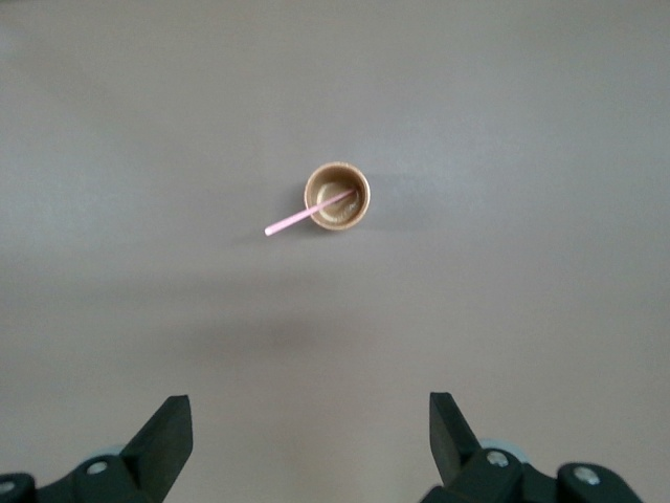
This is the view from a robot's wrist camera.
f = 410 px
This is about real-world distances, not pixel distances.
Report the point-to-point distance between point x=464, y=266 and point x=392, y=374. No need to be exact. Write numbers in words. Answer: Twenty centimetres.
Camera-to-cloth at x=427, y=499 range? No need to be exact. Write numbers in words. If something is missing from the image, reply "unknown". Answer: unknown
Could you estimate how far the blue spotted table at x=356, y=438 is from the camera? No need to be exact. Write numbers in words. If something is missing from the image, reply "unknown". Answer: unknown
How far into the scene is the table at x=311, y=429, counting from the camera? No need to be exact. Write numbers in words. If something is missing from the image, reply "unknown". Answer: Sixty-five centimetres.
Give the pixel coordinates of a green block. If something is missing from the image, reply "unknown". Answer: unknown
